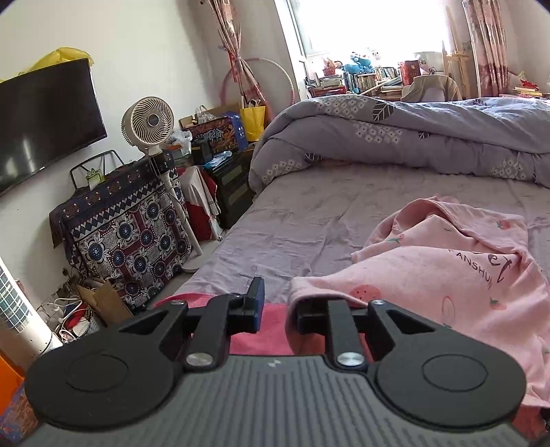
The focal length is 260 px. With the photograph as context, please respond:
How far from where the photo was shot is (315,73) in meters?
2.468

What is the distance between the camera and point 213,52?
2.005 meters

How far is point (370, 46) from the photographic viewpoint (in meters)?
2.129

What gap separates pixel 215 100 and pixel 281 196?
1.933 metres

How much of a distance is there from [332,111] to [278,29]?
1.725 metres

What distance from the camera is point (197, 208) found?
155.8cm

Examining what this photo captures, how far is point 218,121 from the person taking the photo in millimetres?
1717

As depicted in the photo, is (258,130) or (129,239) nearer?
(129,239)

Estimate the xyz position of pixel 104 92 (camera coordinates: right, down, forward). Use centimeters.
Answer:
(-104.7, -79.5, 115.5)

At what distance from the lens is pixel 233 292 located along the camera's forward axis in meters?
0.415

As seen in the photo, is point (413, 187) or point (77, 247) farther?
point (77, 247)

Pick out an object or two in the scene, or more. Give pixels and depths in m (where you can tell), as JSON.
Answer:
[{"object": "wall TV", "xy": [44, 117]}, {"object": "standing fan", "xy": [147, 124], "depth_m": 1.066}, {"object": "pale pink shirt", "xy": [430, 275]}, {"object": "cloth-covered cabinet", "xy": [127, 234], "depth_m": 1.123}, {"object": "rolled grey quilt", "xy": [395, 138], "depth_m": 0.678}]

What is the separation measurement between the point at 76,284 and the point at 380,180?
1.406m

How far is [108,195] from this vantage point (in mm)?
1028

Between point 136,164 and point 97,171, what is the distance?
0.225m

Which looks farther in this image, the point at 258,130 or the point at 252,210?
the point at 258,130

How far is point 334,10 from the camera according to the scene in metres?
2.022

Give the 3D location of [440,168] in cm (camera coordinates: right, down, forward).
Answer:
(48.9, -16.3, 64.3)
